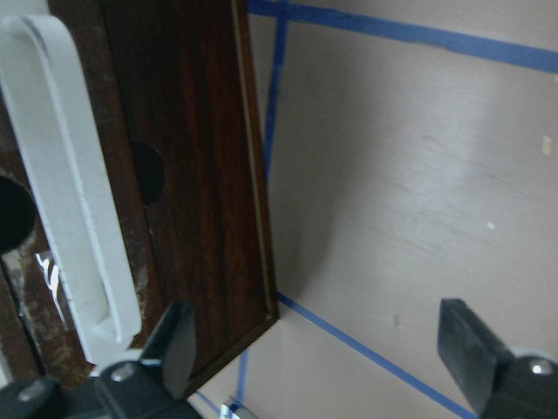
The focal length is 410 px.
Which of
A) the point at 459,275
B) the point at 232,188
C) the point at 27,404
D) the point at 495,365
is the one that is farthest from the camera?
the point at 232,188

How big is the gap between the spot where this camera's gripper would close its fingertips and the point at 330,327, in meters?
0.206

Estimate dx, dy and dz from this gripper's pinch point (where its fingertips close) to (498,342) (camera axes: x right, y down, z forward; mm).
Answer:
(48, -1, -45)

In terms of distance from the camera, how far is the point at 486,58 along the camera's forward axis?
0.215 m

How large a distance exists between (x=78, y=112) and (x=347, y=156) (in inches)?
6.78

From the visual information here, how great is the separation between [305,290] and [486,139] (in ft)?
0.634

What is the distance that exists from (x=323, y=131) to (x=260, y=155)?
59mm

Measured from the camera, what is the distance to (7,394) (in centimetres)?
9.0

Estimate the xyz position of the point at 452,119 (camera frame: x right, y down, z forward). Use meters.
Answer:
(0.096, -0.052, 0.237)

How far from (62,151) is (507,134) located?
0.739 feet

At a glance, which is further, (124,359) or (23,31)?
(124,359)

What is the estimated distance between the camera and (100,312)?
212mm

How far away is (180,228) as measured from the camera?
0.272 meters

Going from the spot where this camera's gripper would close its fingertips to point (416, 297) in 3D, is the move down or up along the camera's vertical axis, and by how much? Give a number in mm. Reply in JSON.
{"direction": "down", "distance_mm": 25}

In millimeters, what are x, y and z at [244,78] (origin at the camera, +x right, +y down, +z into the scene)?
(-30, -94, 297)

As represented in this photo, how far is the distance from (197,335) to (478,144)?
227mm

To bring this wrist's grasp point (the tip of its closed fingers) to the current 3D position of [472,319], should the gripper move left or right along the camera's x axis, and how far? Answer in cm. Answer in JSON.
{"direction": "right", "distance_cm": 4.7}

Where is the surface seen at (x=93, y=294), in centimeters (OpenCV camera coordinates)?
(-9.8, 4.4, 20.8)

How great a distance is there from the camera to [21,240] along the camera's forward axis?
0.654 ft

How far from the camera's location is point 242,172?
30.9 centimetres

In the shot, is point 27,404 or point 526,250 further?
point 526,250

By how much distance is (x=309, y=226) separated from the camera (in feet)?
1.077

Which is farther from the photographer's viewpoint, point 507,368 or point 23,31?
point 23,31

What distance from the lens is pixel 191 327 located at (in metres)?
0.142

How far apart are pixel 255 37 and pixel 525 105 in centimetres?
18.2

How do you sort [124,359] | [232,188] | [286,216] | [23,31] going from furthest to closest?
[286,216], [232,188], [124,359], [23,31]

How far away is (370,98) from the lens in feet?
0.859
